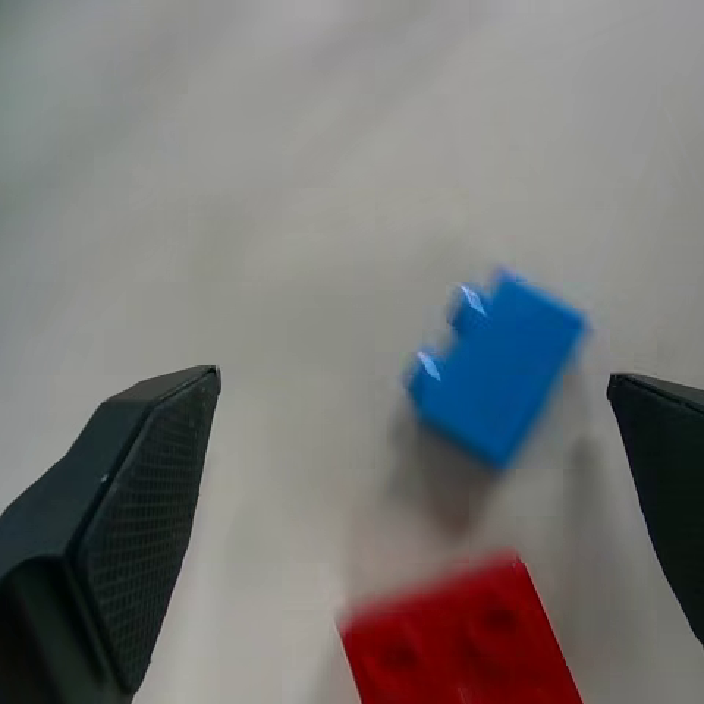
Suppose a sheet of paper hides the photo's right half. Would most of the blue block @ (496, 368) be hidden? yes
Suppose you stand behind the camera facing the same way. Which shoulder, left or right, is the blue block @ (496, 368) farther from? left
